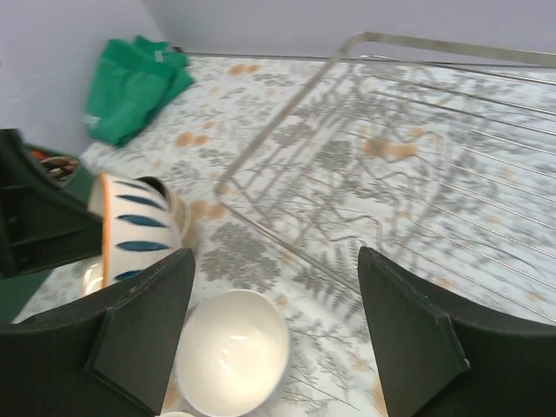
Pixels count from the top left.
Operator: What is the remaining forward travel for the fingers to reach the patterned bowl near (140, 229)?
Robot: Along where the gripper points, the separation between its tips and the patterned bowl near (140, 229) is 4.5 cm.
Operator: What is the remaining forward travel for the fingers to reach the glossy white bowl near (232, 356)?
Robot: Along where the gripper points, the separation between its tips and the glossy white bowl near (232, 356) is 3.6 cm.
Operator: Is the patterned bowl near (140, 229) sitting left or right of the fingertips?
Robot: In the photo, the patterned bowl near (140, 229) is found to the left of the gripper.
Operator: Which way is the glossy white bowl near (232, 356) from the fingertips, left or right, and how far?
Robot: I need to move sideways to line up with the glossy white bowl near (232, 356), and the move is 4.9 cm left.
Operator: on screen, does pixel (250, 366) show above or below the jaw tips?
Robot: Pixel (250, 366) appears below the jaw tips in the image.
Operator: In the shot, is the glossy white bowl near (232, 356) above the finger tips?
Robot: No.
